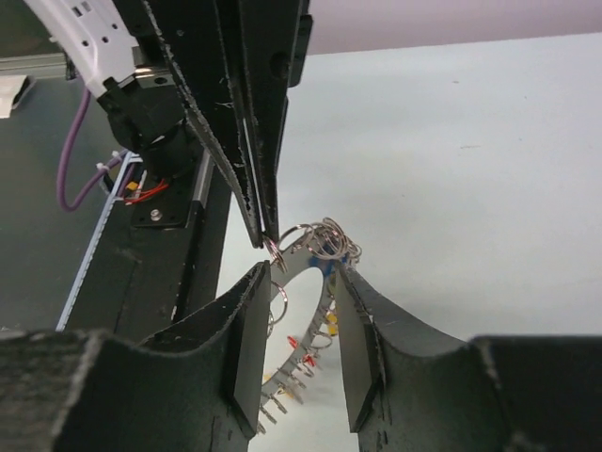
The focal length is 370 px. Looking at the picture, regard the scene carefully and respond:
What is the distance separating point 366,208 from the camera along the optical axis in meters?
0.445

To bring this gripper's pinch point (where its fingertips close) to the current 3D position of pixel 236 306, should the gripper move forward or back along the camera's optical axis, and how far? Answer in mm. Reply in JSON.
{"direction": "back", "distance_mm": 52}

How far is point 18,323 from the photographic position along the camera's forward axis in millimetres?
398

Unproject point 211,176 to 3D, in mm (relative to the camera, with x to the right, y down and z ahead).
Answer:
(-130, -72, 508)

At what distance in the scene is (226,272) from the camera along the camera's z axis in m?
0.415

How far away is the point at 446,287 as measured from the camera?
379mm

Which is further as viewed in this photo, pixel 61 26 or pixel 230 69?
pixel 61 26

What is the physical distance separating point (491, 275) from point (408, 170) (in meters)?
0.165

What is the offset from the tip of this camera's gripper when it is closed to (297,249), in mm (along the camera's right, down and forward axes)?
(-3, -6, 40)

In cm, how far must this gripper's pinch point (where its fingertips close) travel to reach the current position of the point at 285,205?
31.4

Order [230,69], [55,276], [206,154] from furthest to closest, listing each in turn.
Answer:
[206,154] → [55,276] → [230,69]

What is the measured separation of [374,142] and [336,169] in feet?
0.232

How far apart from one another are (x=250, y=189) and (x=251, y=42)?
5.8cm

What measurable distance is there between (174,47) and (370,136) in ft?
1.383

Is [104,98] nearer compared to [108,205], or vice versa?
[104,98]

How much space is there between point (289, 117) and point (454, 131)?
237 mm

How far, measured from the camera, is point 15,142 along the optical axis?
22.76 inches

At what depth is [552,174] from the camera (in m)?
0.449

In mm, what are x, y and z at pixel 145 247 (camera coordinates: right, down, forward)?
(-191, 22, 439)

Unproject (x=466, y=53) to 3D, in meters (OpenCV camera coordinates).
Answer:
(0.266, -0.290, 0.604)

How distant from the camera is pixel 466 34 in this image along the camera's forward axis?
25.79 inches

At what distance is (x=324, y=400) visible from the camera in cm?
32.9

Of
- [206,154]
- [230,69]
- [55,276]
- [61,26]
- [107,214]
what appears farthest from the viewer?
[206,154]

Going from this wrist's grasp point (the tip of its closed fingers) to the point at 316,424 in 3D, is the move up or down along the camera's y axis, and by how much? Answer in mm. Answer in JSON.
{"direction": "down", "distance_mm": 154}

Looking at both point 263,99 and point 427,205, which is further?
point 427,205

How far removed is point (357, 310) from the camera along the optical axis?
0.315 ft

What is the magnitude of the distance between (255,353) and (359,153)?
0.431 m
